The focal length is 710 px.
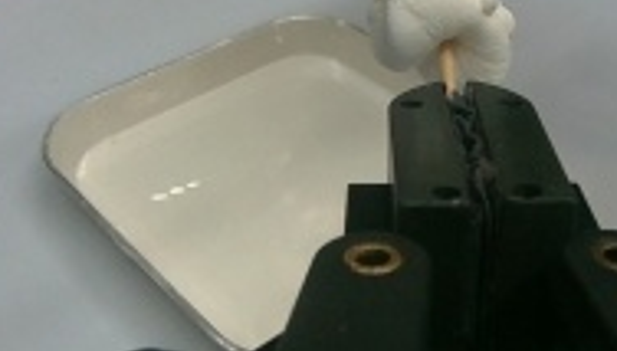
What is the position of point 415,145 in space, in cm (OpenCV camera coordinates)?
(1.4, -0.4, 9.0)

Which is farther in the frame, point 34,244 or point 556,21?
point 556,21

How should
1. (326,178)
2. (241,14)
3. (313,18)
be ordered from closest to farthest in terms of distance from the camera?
(326,178), (313,18), (241,14)

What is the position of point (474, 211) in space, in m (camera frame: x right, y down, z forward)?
(0.018, 0.004, 0.077)

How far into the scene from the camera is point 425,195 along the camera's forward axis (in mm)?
78

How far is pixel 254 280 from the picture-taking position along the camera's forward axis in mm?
246

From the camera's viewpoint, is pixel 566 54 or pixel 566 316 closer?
pixel 566 316

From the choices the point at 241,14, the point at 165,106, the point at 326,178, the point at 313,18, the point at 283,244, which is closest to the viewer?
the point at 283,244

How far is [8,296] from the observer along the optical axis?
0.24 m

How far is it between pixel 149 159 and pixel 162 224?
0.04 metres

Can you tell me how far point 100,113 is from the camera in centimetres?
29.0

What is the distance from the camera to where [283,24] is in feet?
1.10

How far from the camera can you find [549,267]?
0.248 feet

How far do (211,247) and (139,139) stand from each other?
0.07 m

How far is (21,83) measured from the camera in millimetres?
327

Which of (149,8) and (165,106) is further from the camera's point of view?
(149,8)

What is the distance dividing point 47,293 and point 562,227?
0.20 meters

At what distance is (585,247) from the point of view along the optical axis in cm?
7.2

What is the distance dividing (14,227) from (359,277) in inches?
8.77

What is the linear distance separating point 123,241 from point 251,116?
93 mm

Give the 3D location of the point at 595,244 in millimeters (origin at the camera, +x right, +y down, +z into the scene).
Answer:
(30, 7, 73)

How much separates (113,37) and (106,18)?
0.71 inches

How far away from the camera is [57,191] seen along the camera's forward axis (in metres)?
0.28
